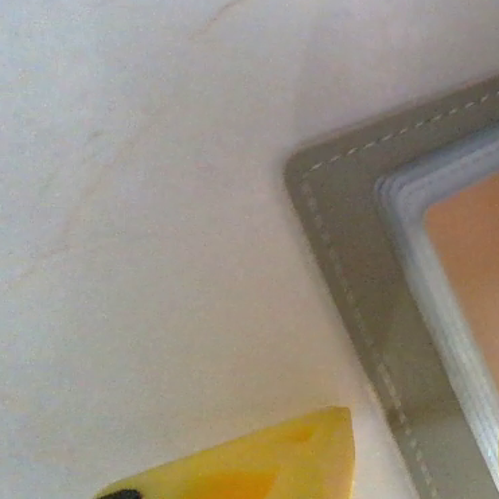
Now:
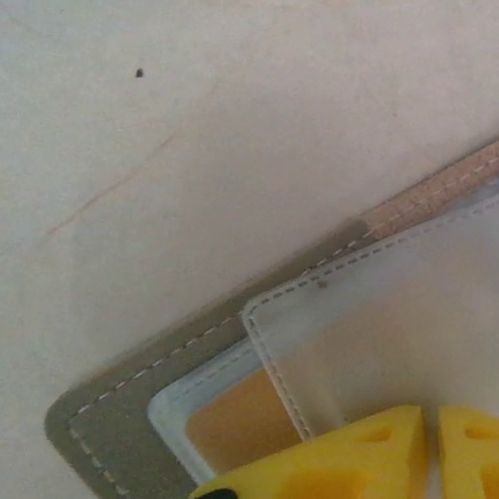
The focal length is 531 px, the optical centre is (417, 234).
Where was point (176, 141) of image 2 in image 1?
out of view
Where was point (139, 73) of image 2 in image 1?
out of view
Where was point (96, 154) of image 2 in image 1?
out of view
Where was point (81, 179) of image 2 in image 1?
out of view
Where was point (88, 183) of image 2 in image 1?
out of view
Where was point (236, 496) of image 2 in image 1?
on the gripper
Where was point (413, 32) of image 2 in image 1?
out of view
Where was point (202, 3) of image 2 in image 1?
out of view
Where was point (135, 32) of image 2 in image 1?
out of view
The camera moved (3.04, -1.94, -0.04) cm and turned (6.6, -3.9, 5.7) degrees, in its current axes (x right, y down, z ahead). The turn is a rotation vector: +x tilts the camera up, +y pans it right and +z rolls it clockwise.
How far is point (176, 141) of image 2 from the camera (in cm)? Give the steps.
Same point in image 1: out of view, so can't triangulate
Depth ~ 8.4 cm
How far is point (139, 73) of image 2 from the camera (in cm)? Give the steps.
Same point in image 1: out of view, so can't triangulate
Depth ~ 8.1 cm
